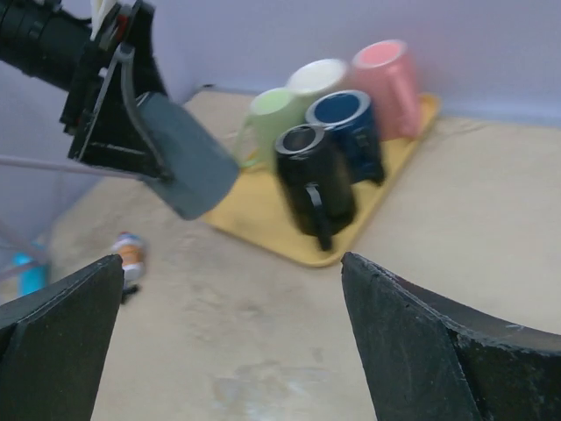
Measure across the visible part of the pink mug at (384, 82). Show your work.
Actual span ~ 12.3 cm
Edge pixels: (377, 42), (394, 137)
Span in the image = sqrt((394 - 377)**2 + (137 - 42)**2) = 97 px
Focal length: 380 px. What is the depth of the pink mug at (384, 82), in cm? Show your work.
Depth = focal length * actual span / span in the image = 380 * 12.3 / 97 = 48.2 cm
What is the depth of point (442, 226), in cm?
39.6
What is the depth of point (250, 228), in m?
0.49
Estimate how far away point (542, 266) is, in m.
0.33
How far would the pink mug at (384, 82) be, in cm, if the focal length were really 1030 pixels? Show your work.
Depth = focal length * actual span / span in the image = 1030 * 12.3 / 97 = 130.6 cm
